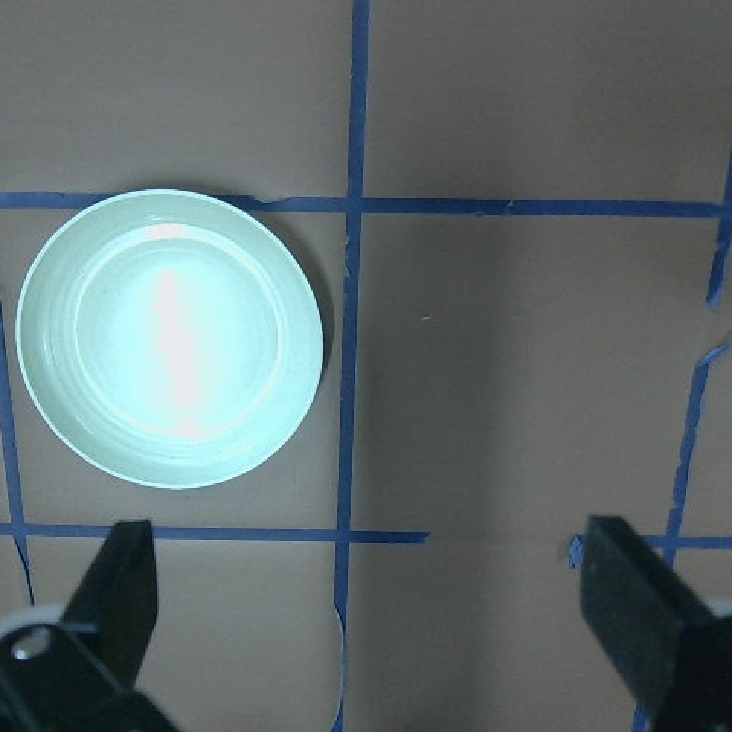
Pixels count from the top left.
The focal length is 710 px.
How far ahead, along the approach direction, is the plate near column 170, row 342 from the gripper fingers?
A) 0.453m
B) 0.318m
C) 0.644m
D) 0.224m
B) 0.318m
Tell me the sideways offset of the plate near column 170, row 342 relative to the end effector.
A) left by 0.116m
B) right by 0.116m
A) left by 0.116m
